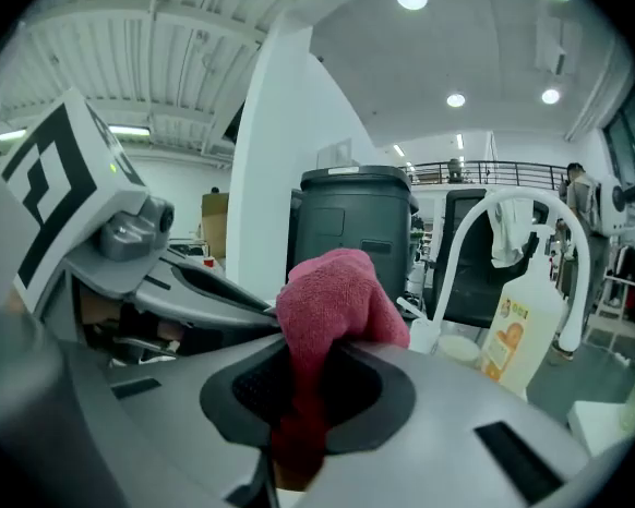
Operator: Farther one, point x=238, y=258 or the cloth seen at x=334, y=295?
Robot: point x=238, y=258
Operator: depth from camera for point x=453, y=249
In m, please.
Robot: around 0.238 m
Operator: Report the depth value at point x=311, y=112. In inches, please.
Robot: around 71.6 in
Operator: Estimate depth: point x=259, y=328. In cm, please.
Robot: around 9.5 cm
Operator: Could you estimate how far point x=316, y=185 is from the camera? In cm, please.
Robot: around 75.7 cm
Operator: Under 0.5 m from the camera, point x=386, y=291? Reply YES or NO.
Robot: NO
